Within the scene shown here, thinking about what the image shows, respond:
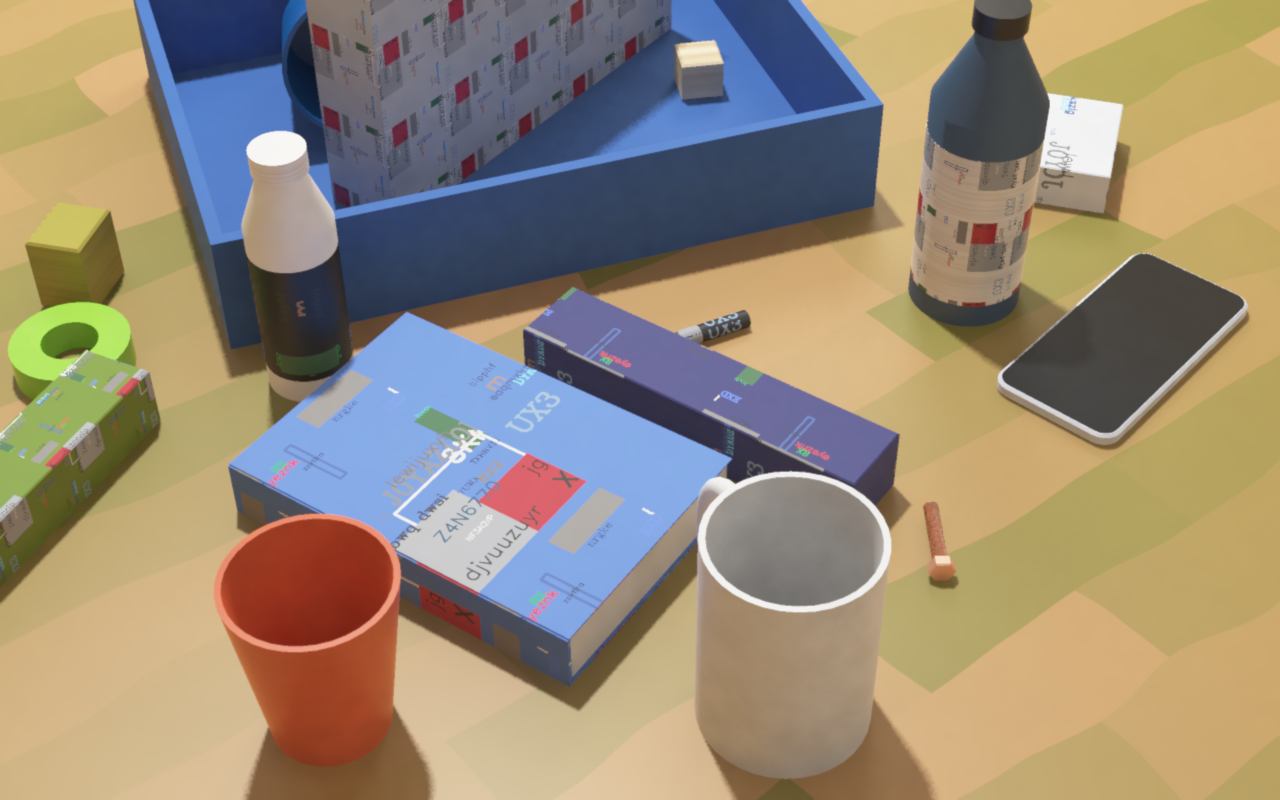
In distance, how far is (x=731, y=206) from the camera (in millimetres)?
1158

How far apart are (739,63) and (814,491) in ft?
1.712

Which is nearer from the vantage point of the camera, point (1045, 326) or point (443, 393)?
point (443, 393)

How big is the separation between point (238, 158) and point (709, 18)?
0.347 metres

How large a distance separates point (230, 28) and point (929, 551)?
0.620 meters

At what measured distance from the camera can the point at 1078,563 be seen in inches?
38.41

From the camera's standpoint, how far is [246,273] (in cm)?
107.0

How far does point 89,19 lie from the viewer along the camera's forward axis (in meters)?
1.363

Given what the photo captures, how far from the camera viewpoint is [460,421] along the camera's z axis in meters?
1.006

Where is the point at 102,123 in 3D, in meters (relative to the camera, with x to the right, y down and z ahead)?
(-0.352, -0.181, 1.268)

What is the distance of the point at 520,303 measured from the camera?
1.129 metres

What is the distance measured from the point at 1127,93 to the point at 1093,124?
0.092 metres

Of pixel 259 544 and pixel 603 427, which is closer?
pixel 259 544

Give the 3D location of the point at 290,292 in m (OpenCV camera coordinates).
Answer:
(-0.183, -0.056, 1.015)

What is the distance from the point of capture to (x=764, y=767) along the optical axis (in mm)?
876

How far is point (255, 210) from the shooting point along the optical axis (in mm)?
993

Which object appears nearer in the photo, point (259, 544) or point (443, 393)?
point (259, 544)

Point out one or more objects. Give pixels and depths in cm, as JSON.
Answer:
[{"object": "cup", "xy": [309, 605], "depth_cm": 89.7}, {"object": "battery", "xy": [717, 327], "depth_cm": 109.8}]
